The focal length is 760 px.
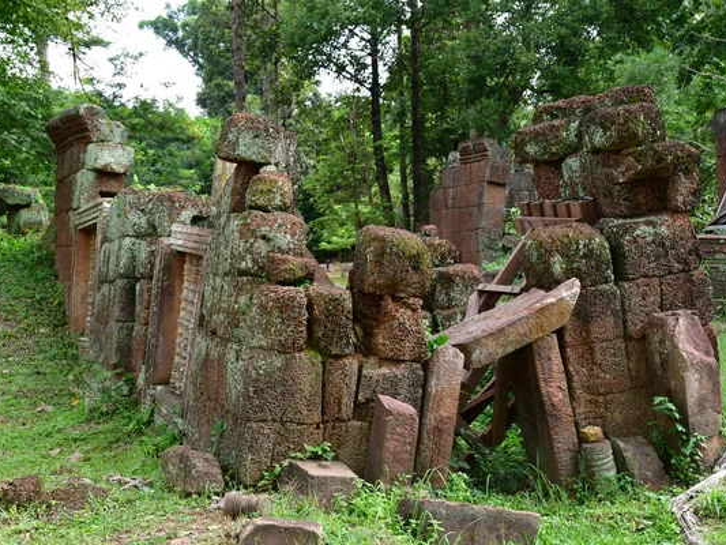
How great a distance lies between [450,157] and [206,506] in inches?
524

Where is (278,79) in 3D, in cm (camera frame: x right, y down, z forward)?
(-262, -597, 2337)

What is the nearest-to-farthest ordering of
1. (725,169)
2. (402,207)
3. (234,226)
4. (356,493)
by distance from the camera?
(356,493), (234,226), (725,169), (402,207)

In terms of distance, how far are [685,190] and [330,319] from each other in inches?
116

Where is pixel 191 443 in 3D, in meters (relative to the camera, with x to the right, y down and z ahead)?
(-1.31, 1.30, 5.74)

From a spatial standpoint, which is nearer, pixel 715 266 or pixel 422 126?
pixel 715 266

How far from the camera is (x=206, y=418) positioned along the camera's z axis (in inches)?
219

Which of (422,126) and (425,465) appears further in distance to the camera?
(422,126)

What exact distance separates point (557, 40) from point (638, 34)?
82.9 inches

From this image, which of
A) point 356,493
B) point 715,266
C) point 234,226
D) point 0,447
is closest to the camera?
point 356,493

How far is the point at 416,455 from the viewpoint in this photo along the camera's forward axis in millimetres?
4987

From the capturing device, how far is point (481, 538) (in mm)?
4134

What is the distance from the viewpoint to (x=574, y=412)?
556cm

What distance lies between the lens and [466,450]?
19.4 ft

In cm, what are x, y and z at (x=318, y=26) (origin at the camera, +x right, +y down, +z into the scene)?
(-116, -632, 1940)

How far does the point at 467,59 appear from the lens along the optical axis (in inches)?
750

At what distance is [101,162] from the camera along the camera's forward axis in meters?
11.2

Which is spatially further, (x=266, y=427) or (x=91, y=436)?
(x=91, y=436)

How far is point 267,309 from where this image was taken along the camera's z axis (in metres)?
4.96

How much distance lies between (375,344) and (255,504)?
1.49 meters

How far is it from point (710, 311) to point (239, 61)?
11359 mm

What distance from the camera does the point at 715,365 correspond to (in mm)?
5372

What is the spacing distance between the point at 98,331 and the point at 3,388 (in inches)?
52.2
